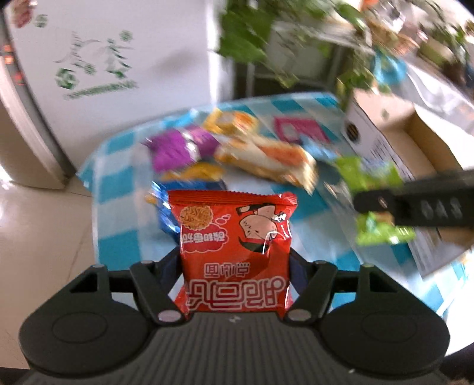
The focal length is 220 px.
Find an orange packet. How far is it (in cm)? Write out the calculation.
Location: (236, 237)
Edges: (180, 251), (288, 254)
Size in the image = √((288 − 180)² + (254 − 251)²) = 108 px
Real size ≈ 6.5 cm
Distance from the camera = focal length × real size / size in the image = 220 × 6.5 / 108 = 13.2 cm
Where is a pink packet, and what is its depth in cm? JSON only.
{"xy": [288, 128], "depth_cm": 34.3}
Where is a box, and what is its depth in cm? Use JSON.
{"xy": [387, 127], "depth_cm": 34.4}
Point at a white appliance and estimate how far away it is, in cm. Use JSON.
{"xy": [104, 67], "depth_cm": 32.2}
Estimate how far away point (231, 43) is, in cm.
25.2
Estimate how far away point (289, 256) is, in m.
0.12
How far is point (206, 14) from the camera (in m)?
0.25
